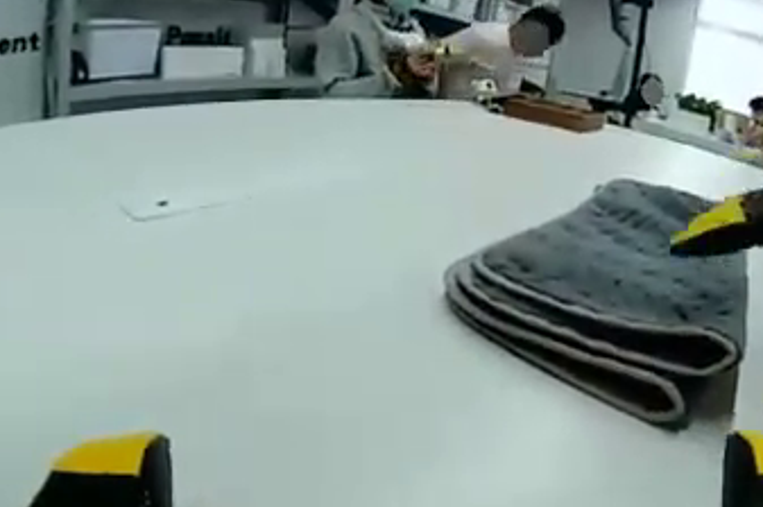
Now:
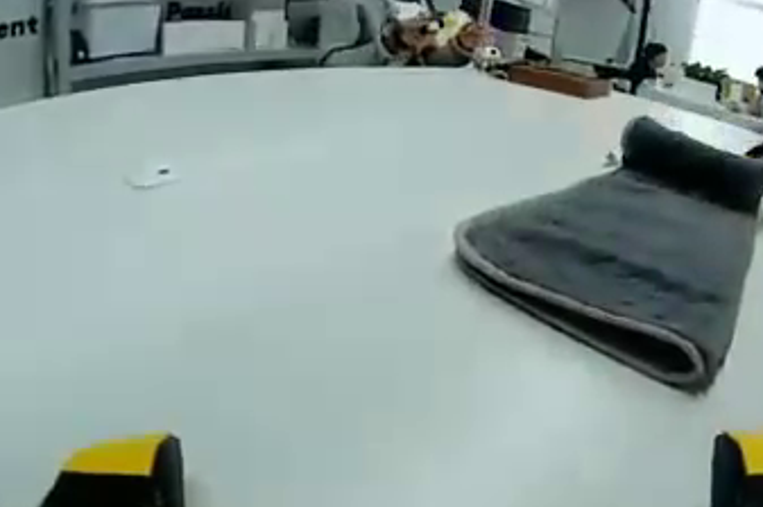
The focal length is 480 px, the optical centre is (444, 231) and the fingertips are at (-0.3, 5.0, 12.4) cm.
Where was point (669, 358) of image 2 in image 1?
[650, 398]
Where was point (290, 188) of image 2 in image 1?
[287, 222]
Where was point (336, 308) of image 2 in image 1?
[330, 344]
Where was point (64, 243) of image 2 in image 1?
[63, 266]
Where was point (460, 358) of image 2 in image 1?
[451, 397]
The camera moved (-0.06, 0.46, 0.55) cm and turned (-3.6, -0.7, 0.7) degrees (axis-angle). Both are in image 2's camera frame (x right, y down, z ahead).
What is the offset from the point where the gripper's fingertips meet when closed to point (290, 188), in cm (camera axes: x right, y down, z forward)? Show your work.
In image 1: (287, 222)
Lens distortion: small
Corrected for the turn = (287, 222) rotated by (3.6, 0.7, -0.7) degrees = (293, 194)
Disparity in y = 194 - 188 = 6 px, too small to triangulate
Depth ≈ 34.2 cm
Right of the camera ≈ -11.4 cm
Down from the camera ≈ -3.2 cm
From the fingertips = (right, down, depth) - fingertips = (-11.4, -3.2, 34.2) - (-0.3, 5.0, 12.4) = (-11.1, -8.2, 21.8) cm
If I closed now, would that point be between the fingertips? no
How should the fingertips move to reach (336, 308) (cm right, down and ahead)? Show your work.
In image 1: (330, 344)
Lens distortion: small
Corrected for the turn = (330, 344) rotated by (3.6, 0.7, -0.7) degrees = (339, 314)
Disparity in y = 314 - 308 = 6 px, too small to triangulate
Depth ≈ 21.2 cm
Right of the camera ≈ -4.9 cm
Down from the camera ≈ 3.5 cm
From the fingertips = (right, down, depth) - fingertips = (-4.9, 3.5, 21.2) - (-0.3, 5.0, 12.4) = (-4.6, -1.5, 8.8) cm
If I closed now, would that point be between the fingertips? no
